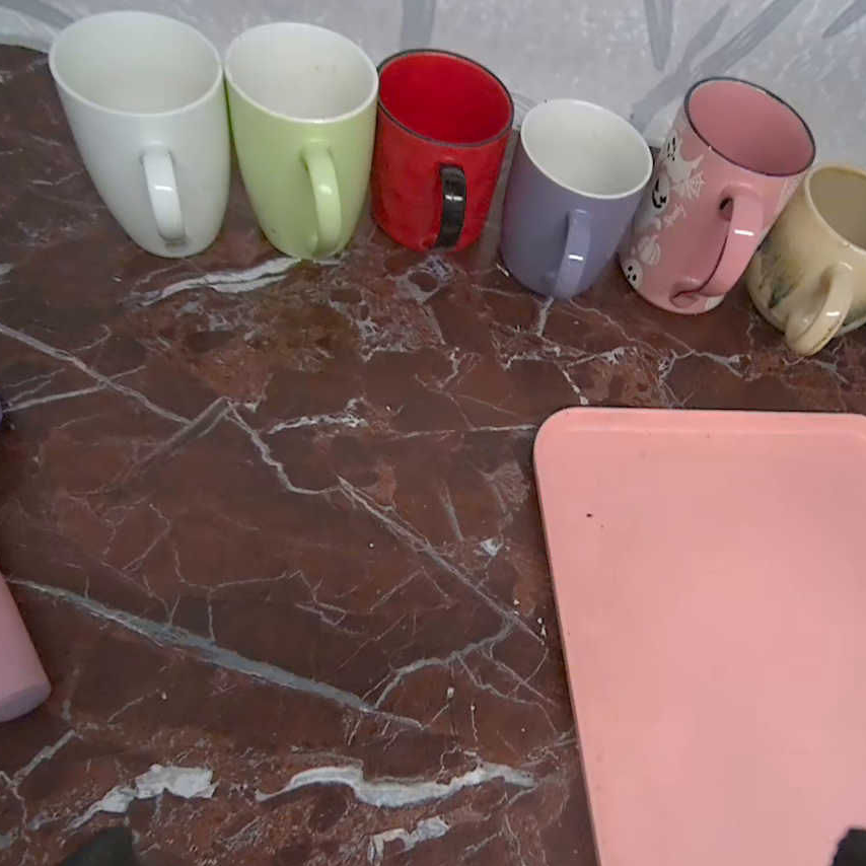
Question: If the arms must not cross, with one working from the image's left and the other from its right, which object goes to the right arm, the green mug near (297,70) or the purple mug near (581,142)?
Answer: The purple mug.

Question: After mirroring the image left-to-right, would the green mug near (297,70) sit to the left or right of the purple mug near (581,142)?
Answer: Right.

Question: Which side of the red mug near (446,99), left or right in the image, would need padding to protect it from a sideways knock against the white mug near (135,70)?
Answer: Left.

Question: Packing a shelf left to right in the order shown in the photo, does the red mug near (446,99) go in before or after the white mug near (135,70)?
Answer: After.

